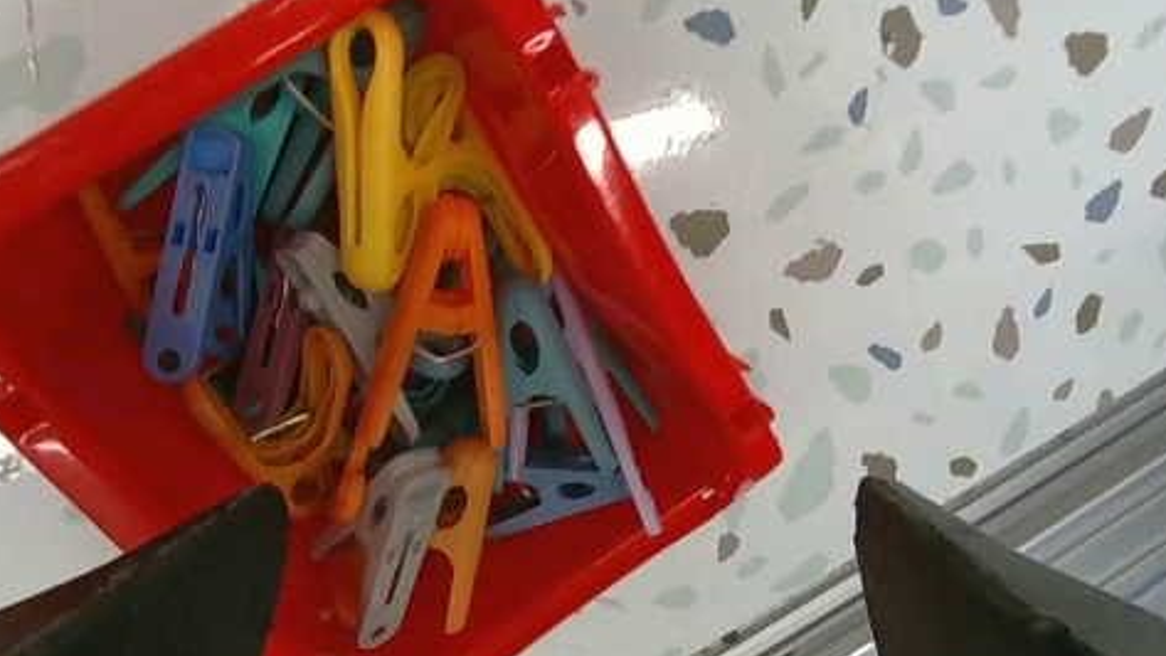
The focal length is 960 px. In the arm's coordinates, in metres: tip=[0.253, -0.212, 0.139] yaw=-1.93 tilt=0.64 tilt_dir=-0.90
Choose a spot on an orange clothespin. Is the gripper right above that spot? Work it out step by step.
Orange clothespin: pixel (449, 242)
Where the gripper would land: (469, 353)
Error right in the picture ~ -0.003 m
Error up in the picture ~ 0.026 m
Picture right, in the arm's axes = (cos(yaw), sin(yaw)) = (cos(-1.93), sin(-1.93)) = (-0.352, -0.936)
Picture up, in the arm's axes = (-sin(yaw), cos(yaw)) = (0.936, -0.352)
Move = error right * picture right + error up * picture up = -0.003 * (-0.352, -0.936) + 0.026 * (0.936, -0.352) = (0.025, -0.006) m
Goal = tip + move = (0.253, -0.212) + (0.025, -0.006) = (0.278, -0.218) m
Length of the move = sqrt(0.025**2 + (-0.006)**2) = 0.026 m
Lined up (within 0.02 m)? 0.026 >= 0.02, so no
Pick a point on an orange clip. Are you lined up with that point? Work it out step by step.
Orange clip: pixel (459, 526)
Where the gripper would land: (469, 353)
Error right in the picture ~ -0.002 m
Error up in the picture ~ -0.047 m
Picture right, in the arm's axes = (cos(yaw), sin(yaw)) = (cos(-1.93), sin(-1.93)) = (-0.352, -0.936)
Picture up, in the arm's axes = (-sin(yaw), cos(yaw)) = (0.936, -0.352)
Move = error right * picture right + error up * picture up = -0.002 * (-0.352, -0.936) + (-0.047) * (0.936, -0.352) = (-0.043, 0.018) m
Goal = tip + move = (0.253, -0.212) + (-0.043, 0.018) = (0.210, -0.194) m
Length of the move = sqrt((-0.043)**2 + 0.018**2) = 0.047 m
Lined up (within 0.02 m)? 0.047 >= 0.02, so no
